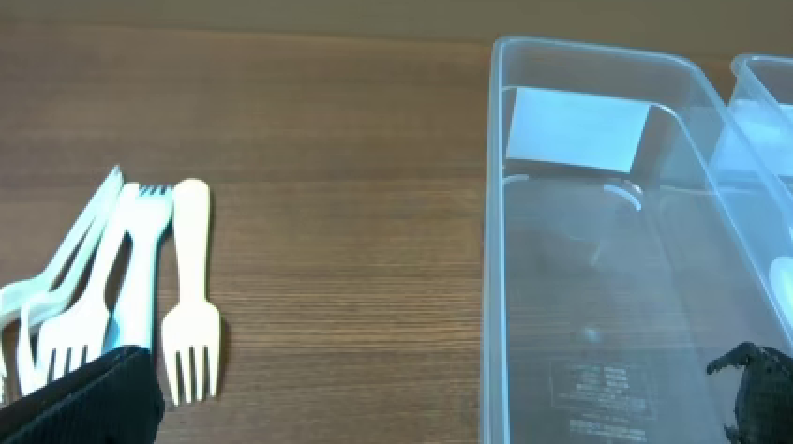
### Is the white spoon at <790, 270> left or right of the gripper, and by how much, in m?
0.174 m to the right

### How far does the TCP still need to travel forward to reach the level of the white spoon at <790, 270>, in m?
around 0.183 m

